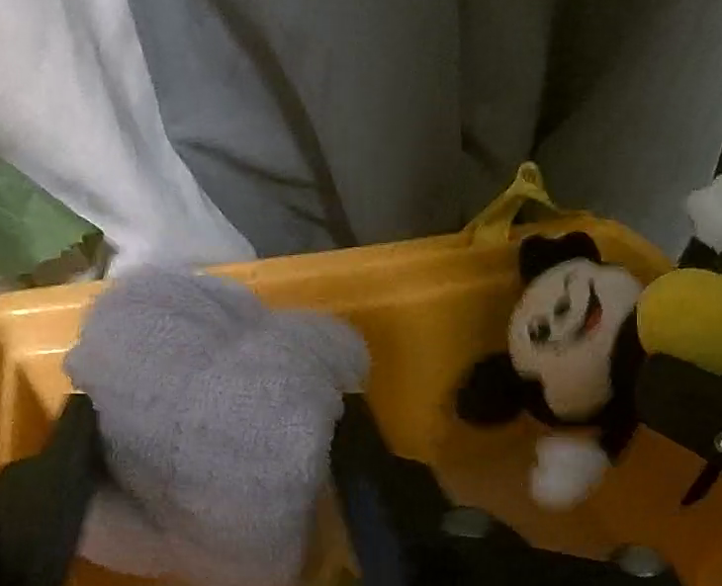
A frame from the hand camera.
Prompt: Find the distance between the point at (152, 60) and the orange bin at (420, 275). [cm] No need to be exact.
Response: 17

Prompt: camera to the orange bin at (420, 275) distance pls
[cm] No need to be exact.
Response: 24

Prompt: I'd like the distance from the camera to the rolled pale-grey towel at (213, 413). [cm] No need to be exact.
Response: 11

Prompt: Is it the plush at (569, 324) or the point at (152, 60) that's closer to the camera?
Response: plush at (569, 324)

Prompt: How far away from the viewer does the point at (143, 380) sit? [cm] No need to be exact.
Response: 11

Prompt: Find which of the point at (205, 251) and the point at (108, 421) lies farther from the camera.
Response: point at (205, 251)

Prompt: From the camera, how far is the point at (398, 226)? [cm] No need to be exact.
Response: 30

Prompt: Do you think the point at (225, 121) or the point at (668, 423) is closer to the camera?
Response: point at (668, 423)

